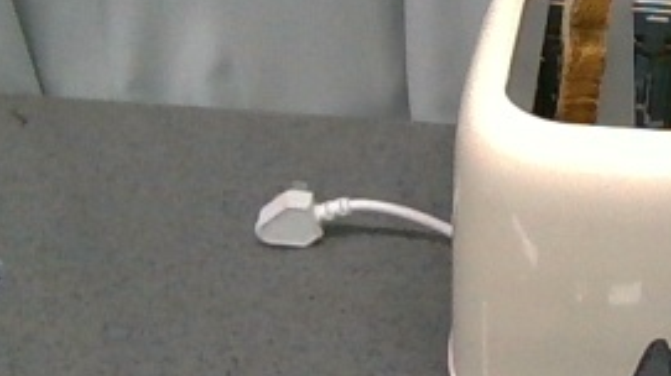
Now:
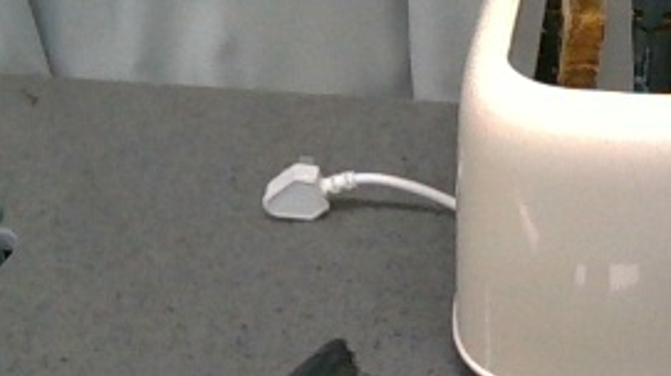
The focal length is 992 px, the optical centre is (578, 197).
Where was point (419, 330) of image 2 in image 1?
[414, 363]
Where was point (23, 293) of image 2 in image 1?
[8, 323]
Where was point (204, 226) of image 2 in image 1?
[194, 253]
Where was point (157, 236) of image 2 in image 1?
[146, 263]
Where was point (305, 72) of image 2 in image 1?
[300, 92]
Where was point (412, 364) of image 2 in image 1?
out of view
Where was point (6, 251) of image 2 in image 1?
out of view
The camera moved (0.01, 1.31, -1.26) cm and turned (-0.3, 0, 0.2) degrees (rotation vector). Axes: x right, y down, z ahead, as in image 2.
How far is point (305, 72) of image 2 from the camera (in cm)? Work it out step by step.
Match in image 1: (300, 92)
Lens distortion: small
Without the rotation = (300, 92) rotated by (0.3, 0, -0.2) degrees = (299, 88)
Parallax in y = 88 − 72 = 16 px
Pixels from centre = 88 − 197 = -109 px
Depth = (focal length × move down − pixels from centre × move ahead) ÷ parallax = (992 × 1.31 − (-109) × (-1.26)) ÷ 16 = (1299.52 − 137.34) ÷ 16 = 1162.18 ÷ 16 = 72.6 cm
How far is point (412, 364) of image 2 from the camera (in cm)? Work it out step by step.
Match in image 1: out of view, so can't triangulate
Depth ≈ 49.2 cm
